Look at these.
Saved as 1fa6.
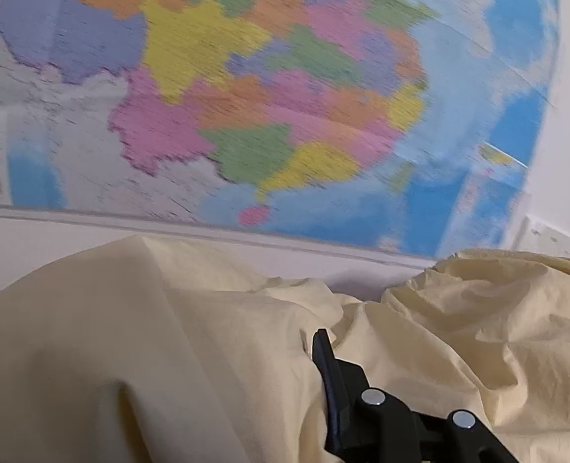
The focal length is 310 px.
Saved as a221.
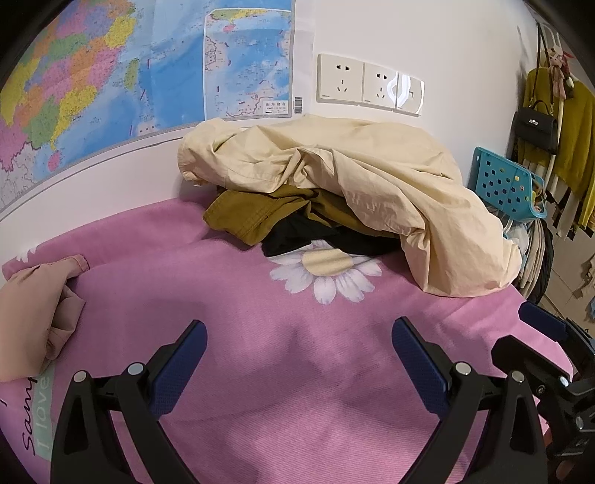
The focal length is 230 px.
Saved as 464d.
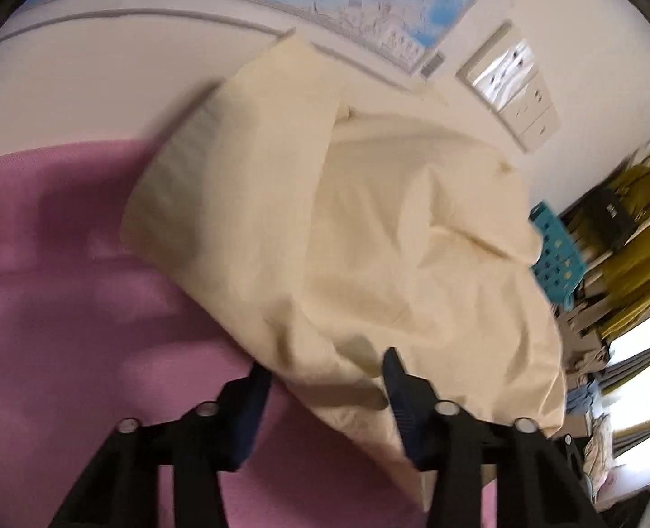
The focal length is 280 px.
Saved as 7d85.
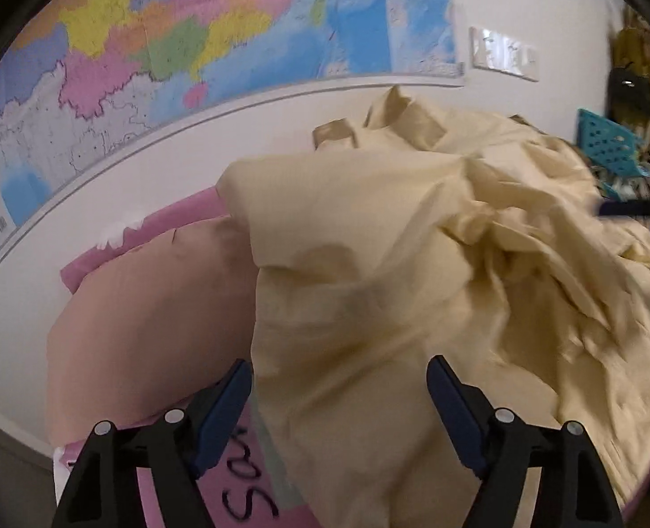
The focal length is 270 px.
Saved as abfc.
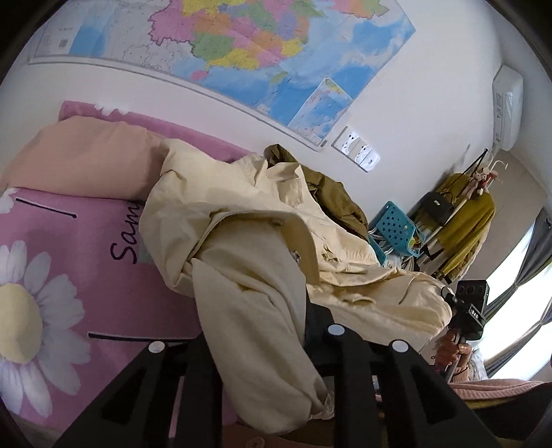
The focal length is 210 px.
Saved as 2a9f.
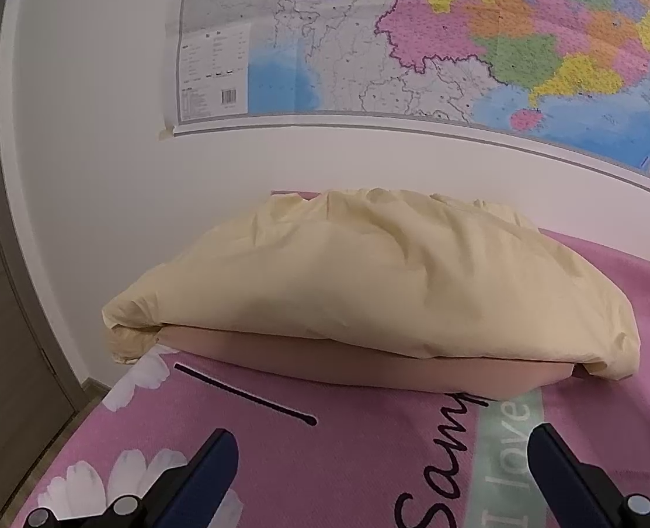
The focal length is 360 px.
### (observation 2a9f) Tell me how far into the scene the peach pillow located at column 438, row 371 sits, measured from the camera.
The camera sees the peach pillow located at column 438, row 371 at a depth of 21.8 centimeters.

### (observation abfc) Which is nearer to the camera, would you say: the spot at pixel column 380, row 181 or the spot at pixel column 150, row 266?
Looking at the spot at pixel column 380, row 181 and the spot at pixel column 150, row 266, what sits nearer the lens is the spot at pixel column 150, row 266.

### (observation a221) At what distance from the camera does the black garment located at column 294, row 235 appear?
Relative to the camera, the black garment located at column 294, row 235 sits at a depth of 28.2 centimeters.

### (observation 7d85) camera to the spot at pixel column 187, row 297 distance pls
The z-distance from the camera to the spot at pixel column 187, row 297 is 19.2 centimeters.

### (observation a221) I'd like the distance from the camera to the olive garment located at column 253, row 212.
From where the picture was taken, the olive garment located at column 253, row 212 is about 26.0 centimeters away.

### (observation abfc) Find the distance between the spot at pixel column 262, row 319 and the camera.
The spot at pixel column 262, row 319 has a depth from the camera of 7.2 centimeters.

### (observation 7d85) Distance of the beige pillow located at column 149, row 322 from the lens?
The distance from the camera to the beige pillow located at column 149, row 322 comes out to 17.3 centimeters.

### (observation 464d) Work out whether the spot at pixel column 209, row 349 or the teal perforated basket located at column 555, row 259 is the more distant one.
Out of the spot at pixel column 209, row 349 and the teal perforated basket located at column 555, row 259, the one further from the camera is the teal perforated basket located at column 555, row 259.

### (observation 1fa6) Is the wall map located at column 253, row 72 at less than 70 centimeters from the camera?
Yes.

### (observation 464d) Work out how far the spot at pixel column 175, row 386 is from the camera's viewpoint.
The spot at pixel column 175, row 386 sits 13.4 centimeters from the camera.

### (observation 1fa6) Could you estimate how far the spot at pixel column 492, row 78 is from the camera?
The spot at pixel column 492, row 78 is at a depth of 30.9 centimeters.

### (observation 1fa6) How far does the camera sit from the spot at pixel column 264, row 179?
The image puts the spot at pixel column 264, row 179 at a depth of 35.3 centimeters.

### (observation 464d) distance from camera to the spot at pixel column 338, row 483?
Looking through the camera, the spot at pixel column 338, row 483 is about 14.3 centimeters away.

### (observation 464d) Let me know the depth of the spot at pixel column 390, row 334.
Along the camera's viewing axis, the spot at pixel column 390, row 334 is 15.3 centimeters out.

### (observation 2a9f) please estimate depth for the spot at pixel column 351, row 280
Relative to the camera, the spot at pixel column 351, row 280 sits at a depth of 23.8 centimeters.

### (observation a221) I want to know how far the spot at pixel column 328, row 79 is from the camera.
The distance between the lens and the spot at pixel column 328, row 79 is 31.6 centimeters.

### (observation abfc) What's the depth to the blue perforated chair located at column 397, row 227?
The distance from the camera to the blue perforated chair located at column 397, row 227 comes out to 99.8 centimeters.

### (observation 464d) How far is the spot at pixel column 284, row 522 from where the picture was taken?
The distance between the lens and the spot at pixel column 284, row 522 is 11.3 centimeters.

